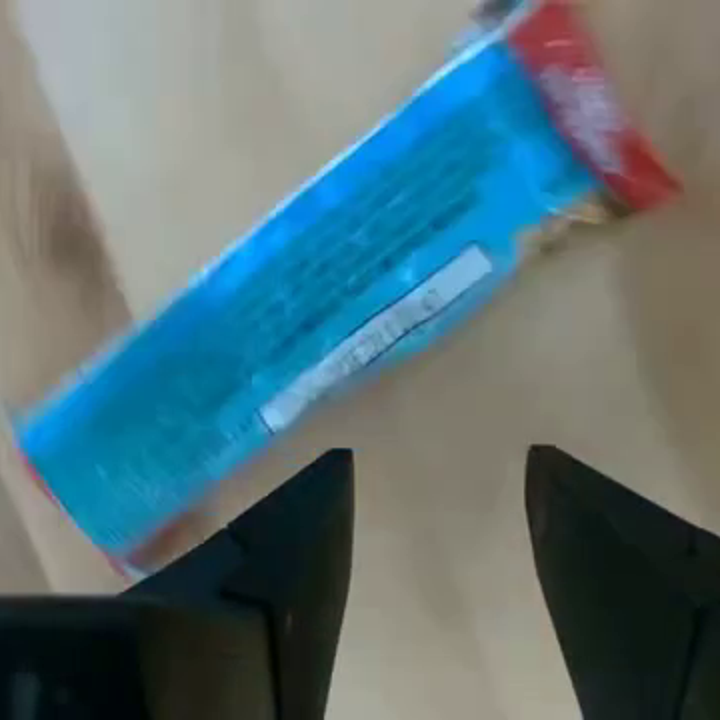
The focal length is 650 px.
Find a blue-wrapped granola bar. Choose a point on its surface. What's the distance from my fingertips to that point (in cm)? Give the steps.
Where the fingertips would meet: pixel (444, 480), depth ~ 11.0 cm
Blue-wrapped granola bar: pixel (343, 319), depth ~ 10.3 cm
Ahead = object depth - fingertip depth = 10.3 - 11.0 = -0.7 cm
Right of the fingertips ~ -1.7 cm
Down from the fingertips ~ -2.7 cm
Total distance = sqrt(ahead**2 + right**2 + down**2) = sqrt((-0.7)**2 + (-1.7)**2 + (-2.7)**2) = 3.3 cm
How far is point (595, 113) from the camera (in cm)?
10.4
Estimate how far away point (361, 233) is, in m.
0.100
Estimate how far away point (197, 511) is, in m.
0.129
